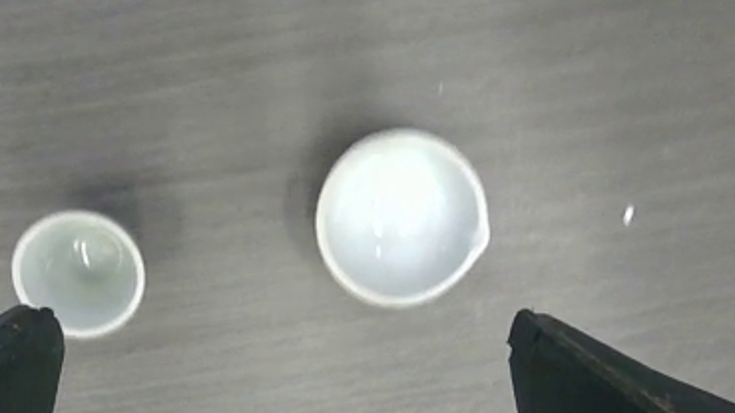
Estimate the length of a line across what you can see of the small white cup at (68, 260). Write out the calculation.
Actual span: about 4.6 cm
Opposite edges: (26, 229), (134, 311)
Span in the image = sqrt((134 - 26)^2 + (311 - 229)^2) = 136 px
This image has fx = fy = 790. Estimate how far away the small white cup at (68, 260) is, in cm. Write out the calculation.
Depth = focal length * actual span / span in the image = 790 * 4.6 / 136 = 26.7 cm
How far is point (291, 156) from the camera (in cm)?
30.9
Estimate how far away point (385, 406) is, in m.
0.329
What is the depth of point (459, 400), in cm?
33.1
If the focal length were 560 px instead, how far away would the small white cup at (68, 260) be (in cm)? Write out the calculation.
Depth = focal length * actual span / span in the image = 560 * 4.6 / 136 = 18.9 cm
